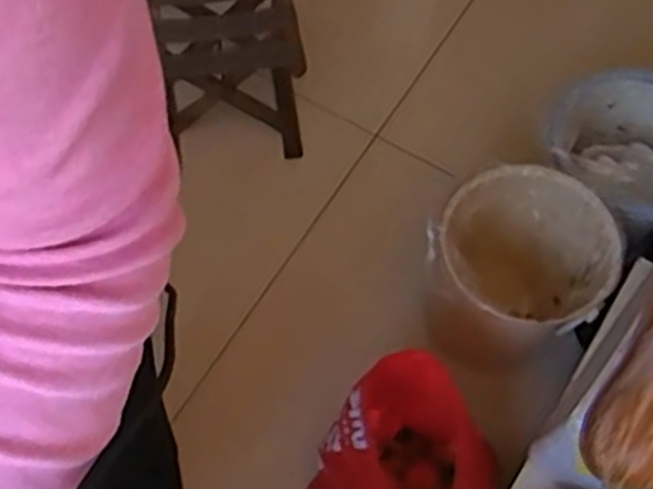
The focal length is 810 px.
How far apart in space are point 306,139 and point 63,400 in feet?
4.021

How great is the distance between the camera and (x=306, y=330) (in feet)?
4.628

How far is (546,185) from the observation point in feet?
3.791

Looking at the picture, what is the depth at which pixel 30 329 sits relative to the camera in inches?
10.07

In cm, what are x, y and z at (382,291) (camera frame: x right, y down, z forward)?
(9.3, 8.4, 140.7)

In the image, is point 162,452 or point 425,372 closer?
point 162,452

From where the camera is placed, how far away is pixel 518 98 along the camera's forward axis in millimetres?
1837

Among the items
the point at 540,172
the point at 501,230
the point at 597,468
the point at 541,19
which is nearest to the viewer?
the point at 597,468

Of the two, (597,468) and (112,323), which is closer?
(112,323)

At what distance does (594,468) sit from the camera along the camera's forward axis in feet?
2.631

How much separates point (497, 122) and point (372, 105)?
0.277m

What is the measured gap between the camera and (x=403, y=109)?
1.879 meters

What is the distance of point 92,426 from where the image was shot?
0.274 metres

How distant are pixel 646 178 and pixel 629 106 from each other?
0.126m

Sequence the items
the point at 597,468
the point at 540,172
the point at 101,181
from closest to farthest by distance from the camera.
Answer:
the point at 101,181 → the point at 597,468 → the point at 540,172

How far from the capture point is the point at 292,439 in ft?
4.404

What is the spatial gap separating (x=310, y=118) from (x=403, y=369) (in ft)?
2.095

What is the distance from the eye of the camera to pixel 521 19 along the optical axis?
1786 mm

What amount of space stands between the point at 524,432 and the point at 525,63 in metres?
0.920

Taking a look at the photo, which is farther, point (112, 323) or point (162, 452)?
point (162, 452)

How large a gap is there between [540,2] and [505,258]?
0.695m

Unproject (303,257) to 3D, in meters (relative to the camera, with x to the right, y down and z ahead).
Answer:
(-0.044, 0.025, 1.437)

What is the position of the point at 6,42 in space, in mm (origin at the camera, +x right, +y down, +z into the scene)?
(-77, -48, 190)
